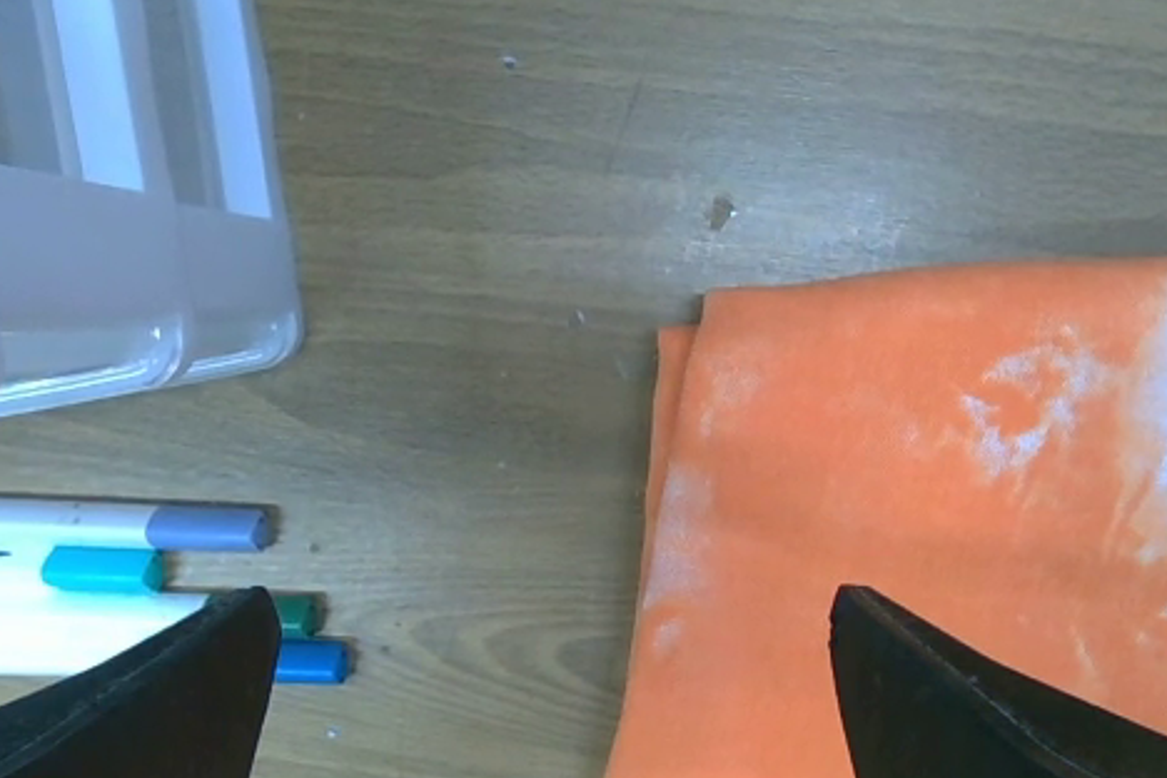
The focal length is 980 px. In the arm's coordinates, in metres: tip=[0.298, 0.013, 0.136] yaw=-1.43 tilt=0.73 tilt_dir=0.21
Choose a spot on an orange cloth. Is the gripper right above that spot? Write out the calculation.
Orange cloth: at (1098, 465)
Spot straight below the gripper: (593, 487)
Gap right in the image ≈ 0.120 m
Gap up in the image ≈ 0.011 m
Image right, in the arm's axes = (cos(yaw), sin(yaw)) = (cos(-1.43), sin(-1.43)) = (0.140, -0.990)
Image up, in the arm's axes = (-sin(yaw), cos(yaw)) = (0.990, 0.140)
Move = gap right × image right + gap up × image up = 0.120 × (0.140, -0.990) + 0.011 × (0.990, 0.140) = (0.028, -0.117) m
New position = tip + move = (0.298, 0.013) + (0.028, -0.117) = (0.326, -0.104) m
Length of the move = √(0.028² + (-0.117)²) = 0.120 m
Lined up (within 0.02 m)? 0.120 ≥ 0.02, so no
